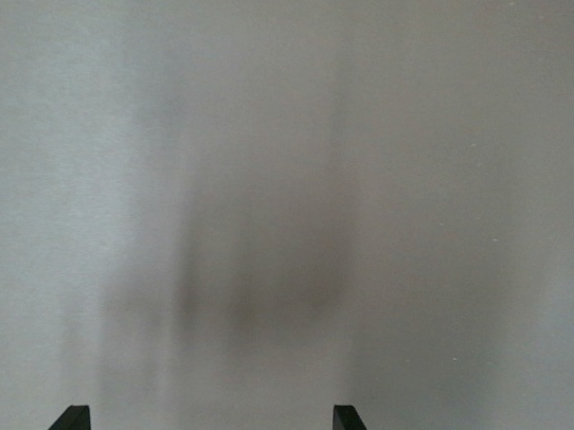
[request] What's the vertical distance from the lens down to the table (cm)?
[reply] 24.0
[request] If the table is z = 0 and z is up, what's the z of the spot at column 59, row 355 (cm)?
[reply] 0.0
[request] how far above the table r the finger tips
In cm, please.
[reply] 8.3
